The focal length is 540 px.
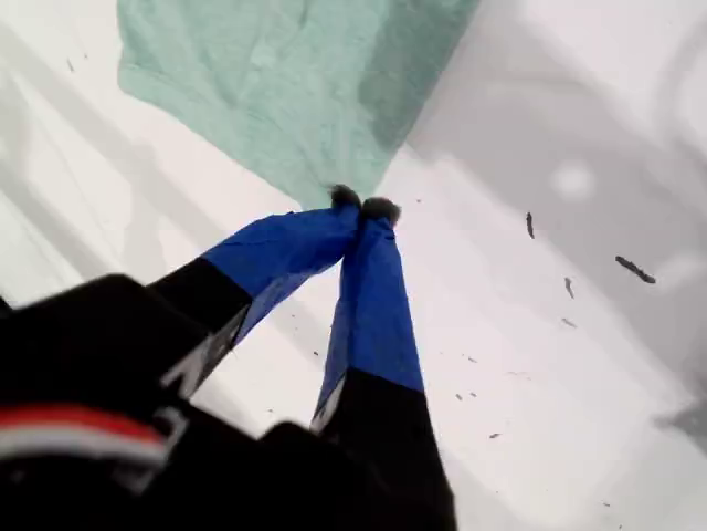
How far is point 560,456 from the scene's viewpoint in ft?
0.893

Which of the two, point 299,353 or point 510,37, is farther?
point 299,353

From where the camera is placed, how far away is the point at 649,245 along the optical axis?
0.198 meters

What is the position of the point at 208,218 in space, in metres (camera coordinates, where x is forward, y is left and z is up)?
(0.389, 0.102, 0.034)

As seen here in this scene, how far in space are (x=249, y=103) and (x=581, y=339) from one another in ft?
0.687

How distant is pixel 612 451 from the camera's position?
24.9cm

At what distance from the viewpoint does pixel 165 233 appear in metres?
0.438

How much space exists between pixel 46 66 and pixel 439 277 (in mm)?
386

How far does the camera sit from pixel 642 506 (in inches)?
9.99

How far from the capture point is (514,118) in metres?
0.210

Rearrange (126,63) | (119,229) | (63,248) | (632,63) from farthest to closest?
(63,248), (119,229), (126,63), (632,63)

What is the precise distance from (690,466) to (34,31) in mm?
525

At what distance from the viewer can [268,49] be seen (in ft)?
0.898

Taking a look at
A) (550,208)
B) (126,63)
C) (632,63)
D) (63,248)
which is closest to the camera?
(632,63)

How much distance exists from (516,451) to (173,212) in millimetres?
293

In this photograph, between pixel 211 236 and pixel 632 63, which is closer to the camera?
pixel 632 63

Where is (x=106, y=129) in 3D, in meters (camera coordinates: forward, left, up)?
(0.432, 0.192, 0.107)

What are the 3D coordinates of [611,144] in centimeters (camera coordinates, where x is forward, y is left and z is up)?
(19.2, -9.2, 4.3)

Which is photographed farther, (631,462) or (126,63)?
(126,63)

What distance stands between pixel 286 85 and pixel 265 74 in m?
0.015

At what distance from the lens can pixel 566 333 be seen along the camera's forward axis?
0.238 meters

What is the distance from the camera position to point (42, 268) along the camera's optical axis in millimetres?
665

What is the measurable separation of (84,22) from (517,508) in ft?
1.392
